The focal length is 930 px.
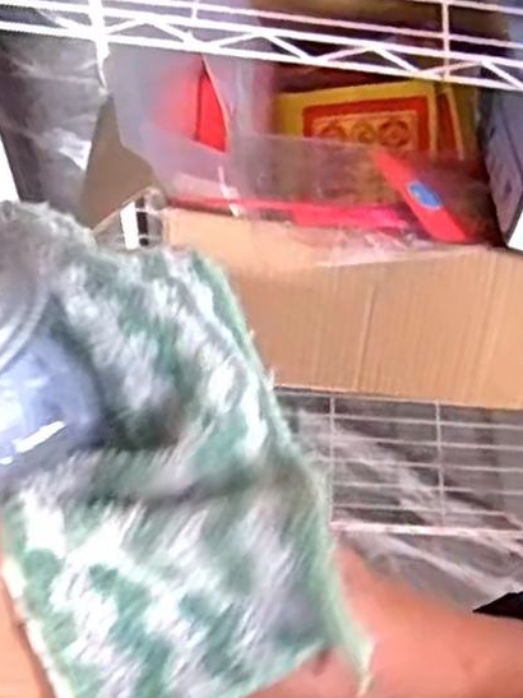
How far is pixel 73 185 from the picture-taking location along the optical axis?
1130mm

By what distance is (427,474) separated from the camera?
4.010 ft

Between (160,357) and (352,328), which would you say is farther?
(352,328)

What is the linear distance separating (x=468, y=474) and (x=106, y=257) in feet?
3.395

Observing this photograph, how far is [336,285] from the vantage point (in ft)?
2.158

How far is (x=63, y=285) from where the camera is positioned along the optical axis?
0.238 m

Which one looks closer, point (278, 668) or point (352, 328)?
point (278, 668)

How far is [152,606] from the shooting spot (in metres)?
0.214

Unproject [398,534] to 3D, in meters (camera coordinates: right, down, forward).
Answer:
(0.179, 0.241, 1.201)

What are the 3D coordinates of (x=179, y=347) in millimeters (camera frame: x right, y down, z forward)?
(-19, 0, 226)

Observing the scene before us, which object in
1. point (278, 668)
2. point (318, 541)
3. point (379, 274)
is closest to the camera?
point (318, 541)

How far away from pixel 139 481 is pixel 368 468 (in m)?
1.042

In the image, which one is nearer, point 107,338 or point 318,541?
point 318,541

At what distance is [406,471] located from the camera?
122.7 cm

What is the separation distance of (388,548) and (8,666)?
1008 mm

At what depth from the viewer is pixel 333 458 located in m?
1.218

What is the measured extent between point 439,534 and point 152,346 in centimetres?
101.6

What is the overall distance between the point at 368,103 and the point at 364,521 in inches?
23.54

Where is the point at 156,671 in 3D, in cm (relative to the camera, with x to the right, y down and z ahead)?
(-2.3, 7.2, 21.2)

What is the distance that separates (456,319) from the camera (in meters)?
0.678

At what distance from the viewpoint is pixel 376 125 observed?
754 mm

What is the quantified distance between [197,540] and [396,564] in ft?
3.378

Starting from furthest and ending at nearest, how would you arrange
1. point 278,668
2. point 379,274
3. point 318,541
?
point 379,274 → point 278,668 → point 318,541
